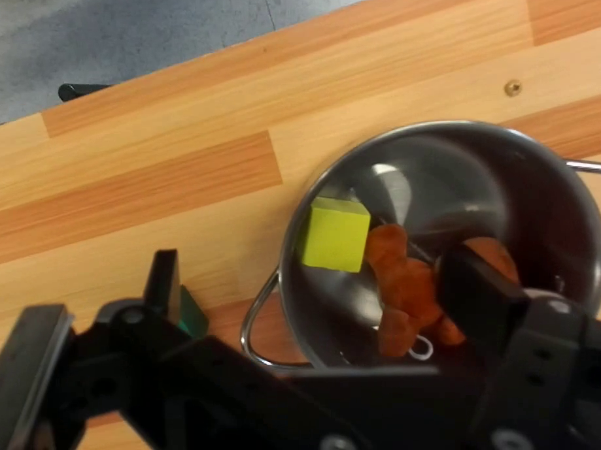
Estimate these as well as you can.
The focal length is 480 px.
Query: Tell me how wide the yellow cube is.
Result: Approx. 0.031 m.
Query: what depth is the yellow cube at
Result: Approx. 0.242 m.
